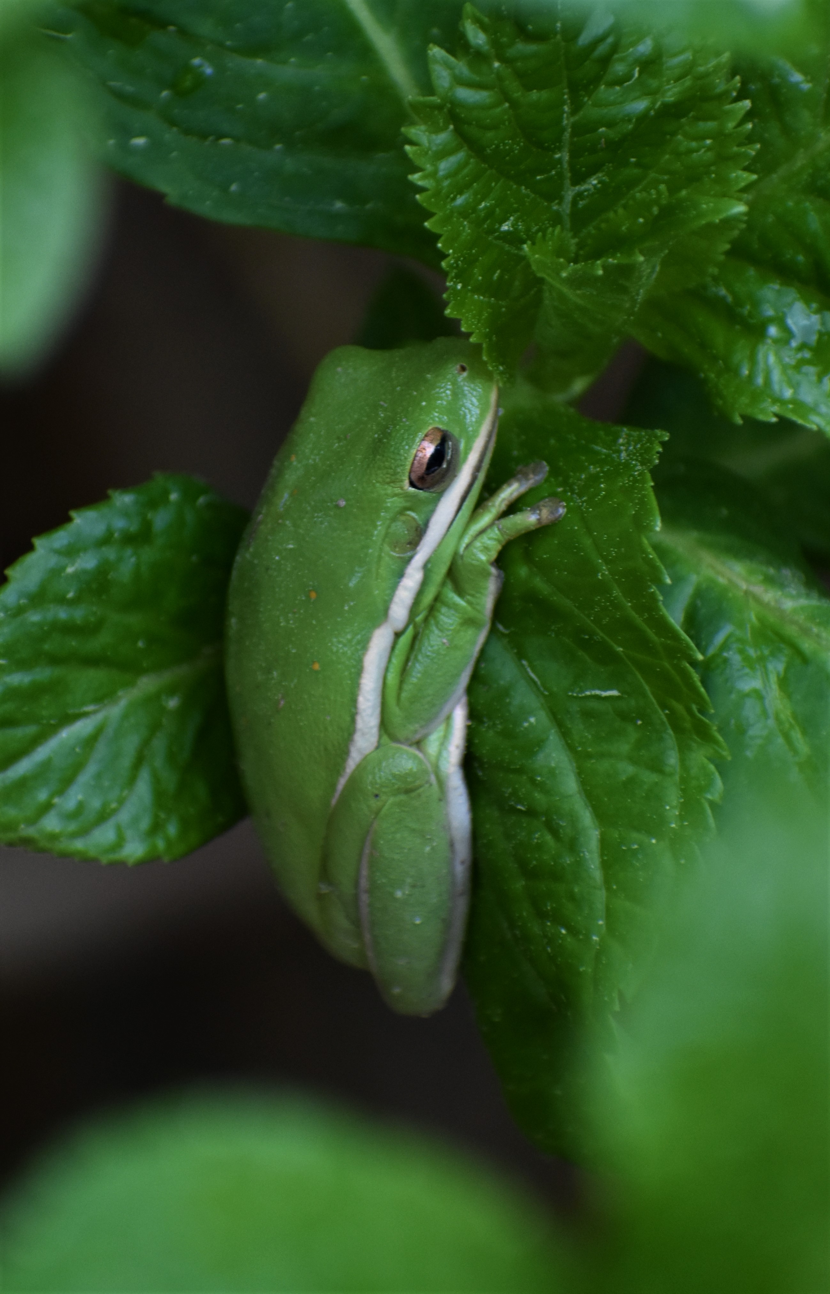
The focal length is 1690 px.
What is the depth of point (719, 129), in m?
0.094
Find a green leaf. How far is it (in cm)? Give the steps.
Position in the image: (575, 764)
Opposite edges: (554, 1147), (596, 427)
Size in the image = √((596 - 554)² + (1147 - 427)²) = 721 px
True size ≈ 4.3 cm
Depth = focal length · true size / size in the image = 1690 · 4.3 / 721 = 10.1 cm
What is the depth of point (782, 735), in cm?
10.0
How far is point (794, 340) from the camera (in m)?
0.102
